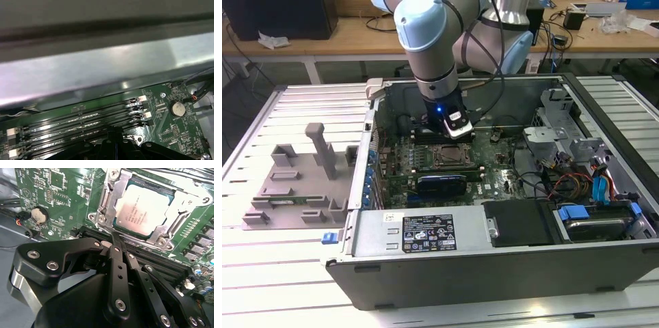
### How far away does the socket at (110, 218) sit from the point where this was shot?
around 14.1 cm

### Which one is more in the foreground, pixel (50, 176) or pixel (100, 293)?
pixel (100, 293)

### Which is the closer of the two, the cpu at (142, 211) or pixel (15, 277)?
pixel (15, 277)

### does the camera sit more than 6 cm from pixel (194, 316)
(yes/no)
yes

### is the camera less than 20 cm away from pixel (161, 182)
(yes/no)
yes

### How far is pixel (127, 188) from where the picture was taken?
around 11.9 cm

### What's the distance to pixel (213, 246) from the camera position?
around 13.7 cm

